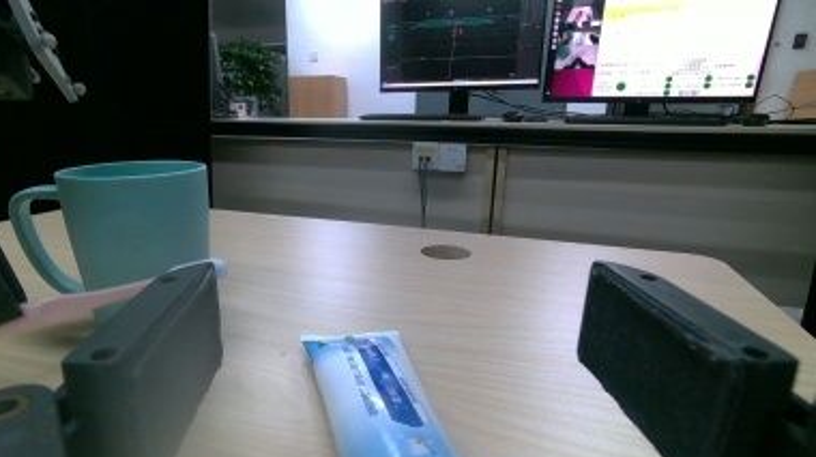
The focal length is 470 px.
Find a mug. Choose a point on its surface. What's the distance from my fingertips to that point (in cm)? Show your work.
Where the fingertips would meet: at (396, 283), depth ≈ 11.2 cm
Mug: at (134, 202), depth ≈ 25.7 cm
Ahead = object depth − fingertip depth = 25.7 − 11.2 = 14.5 cm
Right of the fingertips ≈ -13.3 cm
Down from the fingertips ≈ -3.6 cm
Distance = √(ahead² + right² + down²) = √(14.5² + (-13.3)² + (-3.6)²) = 20.0 cm
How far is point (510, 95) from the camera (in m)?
1.78
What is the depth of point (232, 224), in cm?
57.1
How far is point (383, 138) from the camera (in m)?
1.39
